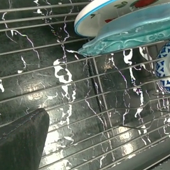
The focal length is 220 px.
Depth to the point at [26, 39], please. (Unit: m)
I'd estimate 0.341 m.

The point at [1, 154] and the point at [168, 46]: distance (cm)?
It's about 32.6 cm.

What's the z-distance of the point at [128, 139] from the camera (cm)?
The point at [128, 139] sits about 40.1 cm away.

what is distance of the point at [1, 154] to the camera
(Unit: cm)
9.1 cm from the camera.

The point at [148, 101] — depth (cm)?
41.7 cm.

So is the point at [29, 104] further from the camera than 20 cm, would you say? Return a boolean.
True

